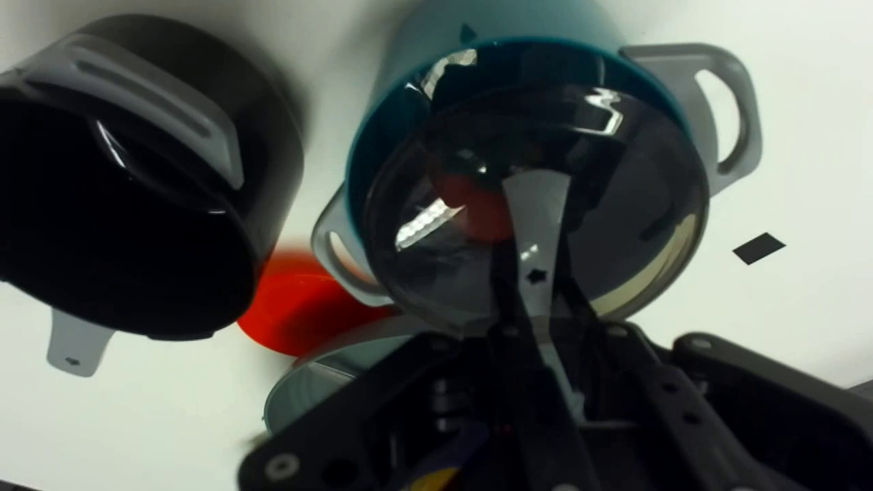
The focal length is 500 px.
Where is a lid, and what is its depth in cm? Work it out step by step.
Position in the image: (547, 171)
Opposite edges: (364, 213), (708, 194)
Size in pixels = √((708 − 364)² + (213 − 194)²) = 345 px
Real size ≈ 10.6 cm
Distance = focal length × real size / size in pixels = 500 × 10.6 / 345 = 15.4 cm
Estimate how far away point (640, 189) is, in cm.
15.1
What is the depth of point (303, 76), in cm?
22.3
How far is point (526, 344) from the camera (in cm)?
12.1
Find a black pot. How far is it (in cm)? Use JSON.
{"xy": [153, 147], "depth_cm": 14.9}
